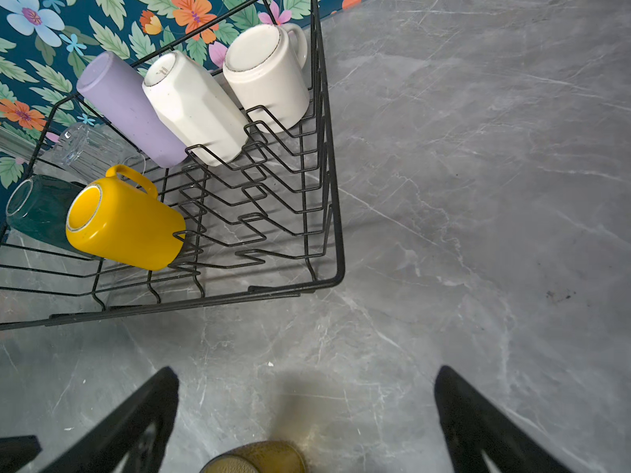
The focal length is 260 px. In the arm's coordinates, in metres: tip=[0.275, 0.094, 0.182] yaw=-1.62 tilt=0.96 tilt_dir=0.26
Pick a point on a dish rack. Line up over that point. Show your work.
Dish rack: pixel (263, 235)
Where the gripper would land: (374, 369)
Gap right in the image ~ -0.113 m
Gap up in the image ~ 0.135 m
Image right, in the arm's axes = (cos(yaw), sin(yaw)) = (cos(-1.62), sin(-1.62)) = (-0.049, -0.999)
Image up, in the arm's axes = (-sin(yaw), cos(yaw)) = (0.999, -0.049)
Move = gap right * image right + gap up * image up = -0.113 * (-0.049, -0.999) + 0.135 * (0.999, -0.049) = (0.140, 0.106) m
New position = tip + move = (0.275, 0.094) + (0.140, 0.106) = (0.415, 0.200) m
Distance to move = sqrt(0.140**2 + 0.106**2) = 0.176 m
Lined up already (within 0.02 m)? 0.176 >= 0.02, so no
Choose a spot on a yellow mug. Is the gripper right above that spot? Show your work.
Yellow mug: pixel (121, 225)
Where the gripper would land: (374, 369)
Gap right in the image ~ -0.224 m
Gap up in the image ~ 0.123 m
Image right, in the arm's axes = (cos(yaw), sin(yaw)) = (cos(-1.62), sin(-1.62)) = (-0.049, -0.999)
Image up, in the arm's axes = (-sin(yaw), cos(yaw)) = (0.999, -0.049)
Move = gap right * image right + gap up * image up = -0.224 * (-0.049, -0.999) + 0.123 * (0.999, -0.049) = (0.134, 0.218) m
New position = tip + move = (0.275, 0.094) + (0.134, 0.218) = (0.409, 0.312) m
Distance to move = sqrt(0.134**2 + 0.218**2) = 0.256 m
Lined up (within 0.02 m)? 0.256 >= 0.02, so no
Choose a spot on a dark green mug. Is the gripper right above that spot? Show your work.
Dark green mug: pixel (42, 198)
Where the gripper would land: (374, 369)
Gap right in the image ~ -0.337 m
Gap up in the image ~ 0.164 m
Image right, in the arm's axes = (cos(yaw), sin(yaw)) = (cos(-1.62), sin(-1.62)) = (-0.049, -0.999)
Image up, in the arm's axes = (-sin(yaw), cos(yaw)) = (0.999, -0.049)
Move = gap right * image right + gap up * image up = -0.337 * (-0.049, -0.999) + 0.164 * (0.999, -0.049) = (0.180, 0.329) m
New position = tip + move = (0.275, 0.094) + (0.180, 0.329) = (0.455, 0.423) m
Distance to move = sqrt(0.180**2 + 0.329**2) = 0.375 m
Lined up (within 0.02 m)? 0.375 >= 0.02, so no
